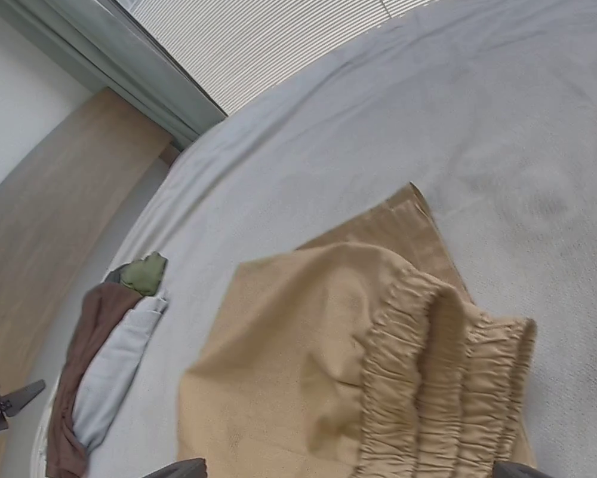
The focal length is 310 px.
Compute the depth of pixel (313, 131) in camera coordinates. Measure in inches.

Along the camera's viewing axis, pixel (313, 131) is 20.5 in out.

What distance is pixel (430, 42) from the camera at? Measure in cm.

Pixel (430, 42) sits 51.2 cm from the camera.

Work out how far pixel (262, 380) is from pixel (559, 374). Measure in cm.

The vector from pixel (262, 380) to pixel (559, 374) has a length of 18.3 cm.

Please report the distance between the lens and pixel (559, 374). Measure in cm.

Pixel (559, 374) is at a depth of 10.5 cm.

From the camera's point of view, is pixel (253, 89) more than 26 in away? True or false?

true

